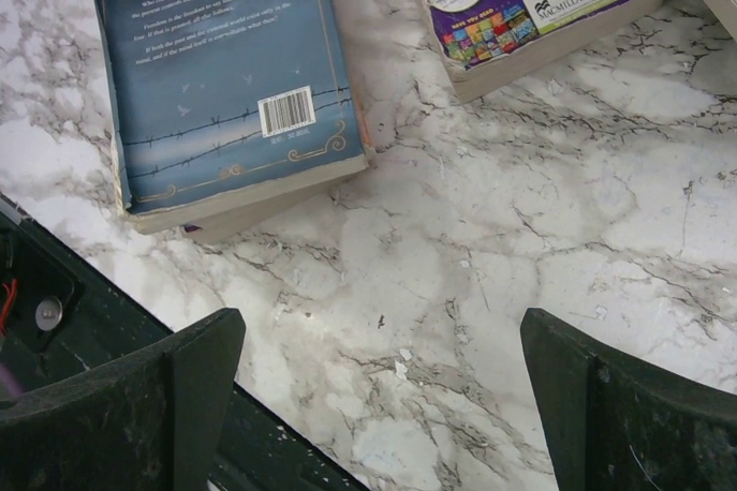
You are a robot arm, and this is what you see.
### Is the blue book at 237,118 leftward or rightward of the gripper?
To center on the blue book at 237,118, the arm must translate left.

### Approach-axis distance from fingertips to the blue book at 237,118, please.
The forward offset of the blue book at 237,118 from the gripper's fingertips along the gripper's axis is 14.4 centimeters.

